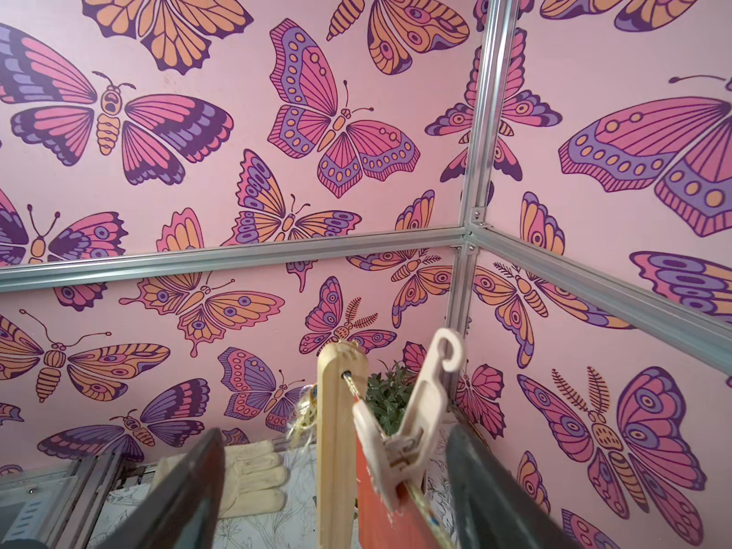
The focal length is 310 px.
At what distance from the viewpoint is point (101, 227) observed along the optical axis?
43.9cm

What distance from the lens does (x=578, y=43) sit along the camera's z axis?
42.2 centimetres

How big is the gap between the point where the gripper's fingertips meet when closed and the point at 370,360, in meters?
0.617

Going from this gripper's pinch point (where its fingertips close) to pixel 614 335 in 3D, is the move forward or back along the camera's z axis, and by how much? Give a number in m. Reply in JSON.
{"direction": "forward", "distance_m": 0.330}

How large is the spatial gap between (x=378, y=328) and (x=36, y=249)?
1.971 ft

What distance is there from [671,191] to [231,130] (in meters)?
0.548

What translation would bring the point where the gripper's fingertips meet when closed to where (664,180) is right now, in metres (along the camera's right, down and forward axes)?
(0.322, -0.142, 0.264)

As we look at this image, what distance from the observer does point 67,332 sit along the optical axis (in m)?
0.473

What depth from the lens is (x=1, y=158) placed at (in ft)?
1.220

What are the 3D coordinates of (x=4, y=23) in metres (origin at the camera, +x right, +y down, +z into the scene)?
(-0.447, -0.289, 0.332)

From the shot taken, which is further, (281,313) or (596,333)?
(281,313)

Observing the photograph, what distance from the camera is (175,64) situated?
40.5 centimetres

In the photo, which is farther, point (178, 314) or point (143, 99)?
point (178, 314)

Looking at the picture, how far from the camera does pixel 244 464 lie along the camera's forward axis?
58.1cm

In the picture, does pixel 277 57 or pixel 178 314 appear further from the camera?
pixel 178 314

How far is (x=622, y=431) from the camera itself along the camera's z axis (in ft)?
1.411

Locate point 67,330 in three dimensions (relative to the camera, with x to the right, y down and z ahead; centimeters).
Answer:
(-50.3, 8.8, 47.1)

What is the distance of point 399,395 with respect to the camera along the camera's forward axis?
0.509 meters

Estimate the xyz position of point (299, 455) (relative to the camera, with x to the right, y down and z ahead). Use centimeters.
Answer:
(-13.7, 33.9, 61.5)

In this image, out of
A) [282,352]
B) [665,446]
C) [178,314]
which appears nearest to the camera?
[665,446]

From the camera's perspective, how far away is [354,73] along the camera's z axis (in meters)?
0.484

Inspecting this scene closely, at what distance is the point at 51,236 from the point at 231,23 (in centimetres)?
39.8

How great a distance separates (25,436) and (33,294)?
0.276 m

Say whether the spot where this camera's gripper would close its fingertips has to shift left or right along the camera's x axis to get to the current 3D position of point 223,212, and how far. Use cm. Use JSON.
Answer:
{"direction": "left", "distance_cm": 22.8}

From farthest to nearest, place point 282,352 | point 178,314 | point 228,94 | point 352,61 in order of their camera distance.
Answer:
point 282,352, point 178,314, point 352,61, point 228,94

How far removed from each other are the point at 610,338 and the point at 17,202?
0.830 meters

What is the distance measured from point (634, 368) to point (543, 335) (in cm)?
12.4
